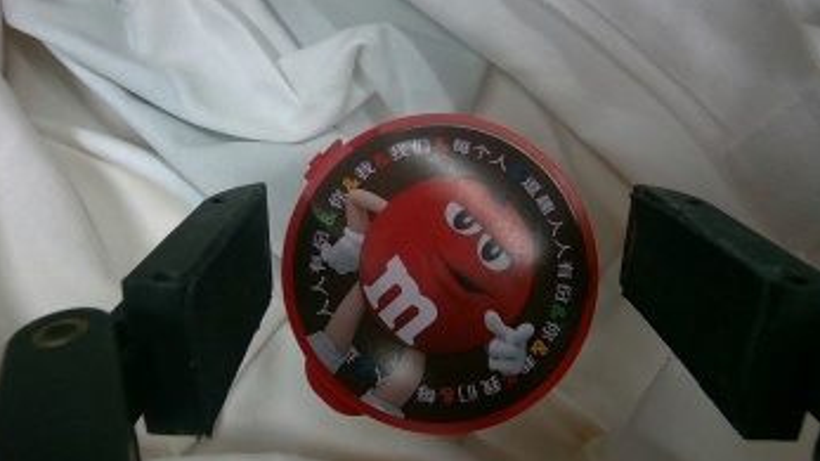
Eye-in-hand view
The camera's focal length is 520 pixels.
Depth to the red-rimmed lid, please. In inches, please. 3.9
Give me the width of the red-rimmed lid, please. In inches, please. 2.4
